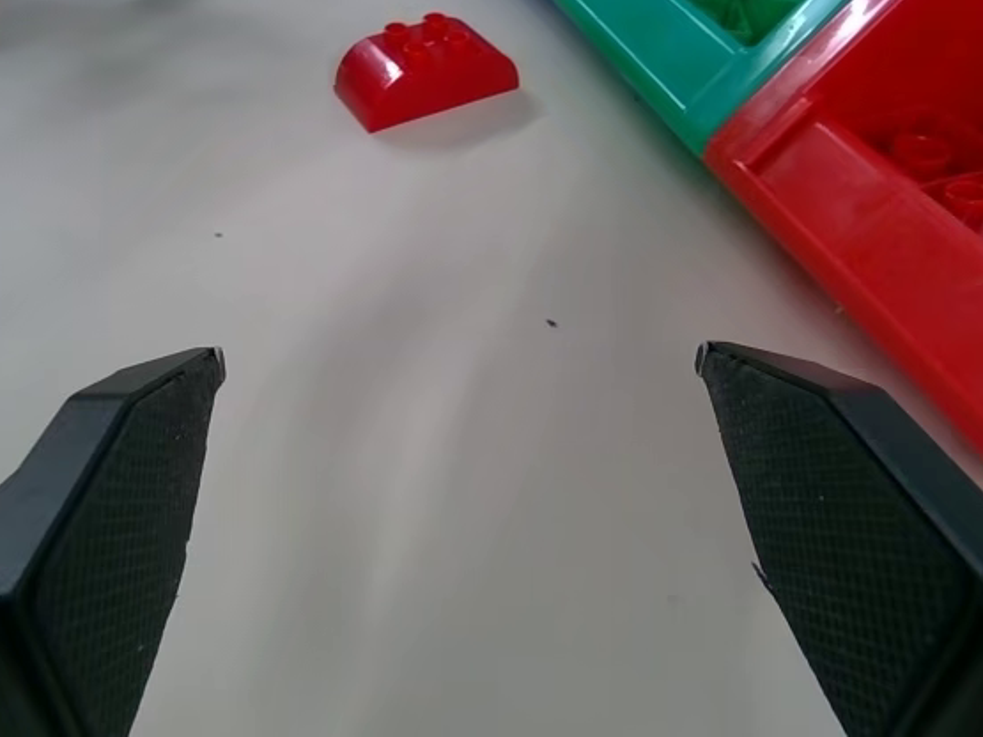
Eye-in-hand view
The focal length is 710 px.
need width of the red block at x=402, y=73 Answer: approximately 34mm
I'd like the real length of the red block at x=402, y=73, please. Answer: approximately 59mm
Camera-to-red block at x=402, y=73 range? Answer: approximately 247mm
